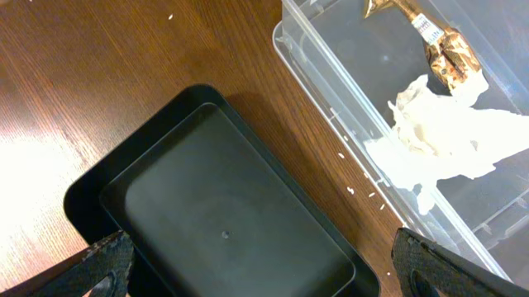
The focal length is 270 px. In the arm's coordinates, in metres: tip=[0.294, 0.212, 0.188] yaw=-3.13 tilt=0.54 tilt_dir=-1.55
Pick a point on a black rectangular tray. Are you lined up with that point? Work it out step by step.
Black rectangular tray: at (223, 205)
Where the gripper would land: (265, 195)
Offset right in the picture ≈ -0.045 m
Offset up in the picture ≈ -0.012 m
Picture right, in the arm's axes = (cos(yaw), sin(yaw)) = (cos(-3.13), sin(-3.13)) = (-1.000, -0.012)
Picture up, in the arm's axes = (-sin(yaw), cos(yaw)) = (0.012, -1.000)
Move = offset right · picture right + offset up · picture up = -0.045 · (-1.000, -0.012) + (-0.012) · (0.012, -1.000) = (0.045, 0.013) m
Target = tip + move = (0.294, 0.212) + (0.045, 0.013) = (0.339, 0.225) m
Distance to move = √(0.045² + 0.013²) = 0.047 m
Lined up (within 0.02 m)? 0.047 ≥ 0.02, so no
